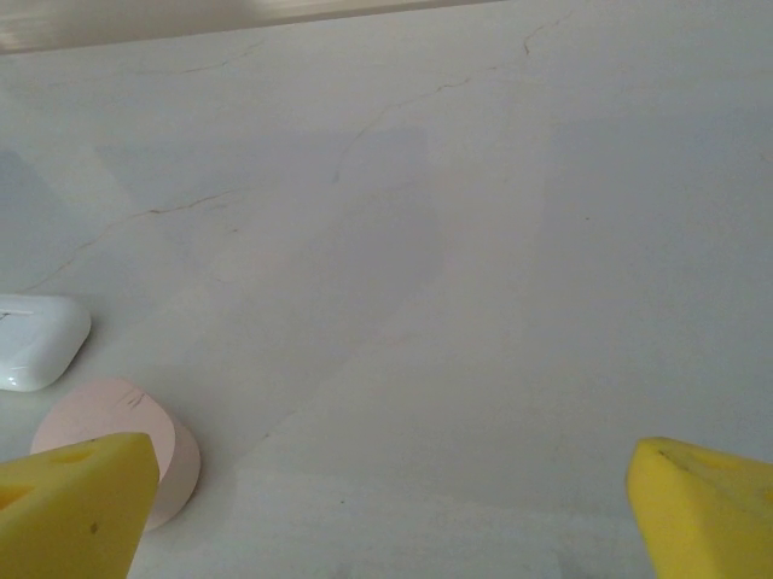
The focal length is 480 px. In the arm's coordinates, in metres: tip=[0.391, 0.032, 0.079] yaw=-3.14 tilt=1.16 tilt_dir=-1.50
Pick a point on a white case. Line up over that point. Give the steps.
White case: at (38, 345)
Where the gripper would land: (424, 534)
Error right in the image ~ -0.157 m
Error up in the image ~ 0.072 m
Image right, in the arm's axes = (cos(yaw), sin(yaw)) = (cos(-3.14), sin(-3.14)) = (-1.000, -0.002)
Image up, in the arm's axes = (-sin(yaw), cos(yaw)) = (0.002, -1.000)
Move = error right * image right + error up * image up = -0.157 * (-1.000, -0.002) + 0.072 * (0.002, -1.000) = (0.157, -0.072) m
Target = tip + move = (0.391, 0.032) + (0.157, -0.072) = (0.548, -0.040) m
Length of the move = sqrt(0.157**2 + (-0.072)**2) = 0.173 m
Lined up to begin with (within 0.02 m)? 0.173 >= 0.02, so no
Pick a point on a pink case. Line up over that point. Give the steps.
Pink case: at (133, 416)
Where the gripper would land: (424, 534)
Error right in the image ~ -0.098 m
Error up in the image ~ 0.035 m
Image right, in the arm's axes = (cos(yaw), sin(yaw)) = (cos(-3.14), sin(-3.14)) = (-1.000, -0.002)
Image up, in the arm's axes = (-sin(yaw), cos(yaw)) = (0.002, -1.000)
Move = error right * image right + error up * image up = -0.098 * (-1.000, -0.002) + 0.035 * (0.002, -1.000) = (0.098, -0.035) m
Target = tip + move = (0.391, 0.032) + (0.098, -0.035) = (0.489, -0.003) m
Length of the move = sqrt(0.098**2 + (-0.035)**2) = 0.104 m
Lined up to begin with (within 0.02 m)? 0.104 >= 0.02, so no
